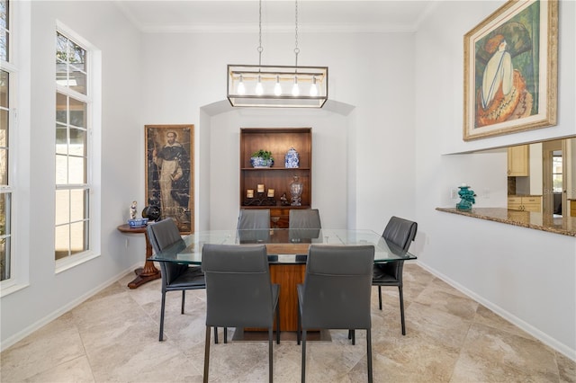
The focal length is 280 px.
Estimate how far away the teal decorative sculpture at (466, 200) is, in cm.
335.4
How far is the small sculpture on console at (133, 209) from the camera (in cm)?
372.3
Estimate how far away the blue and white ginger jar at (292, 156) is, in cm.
447.3
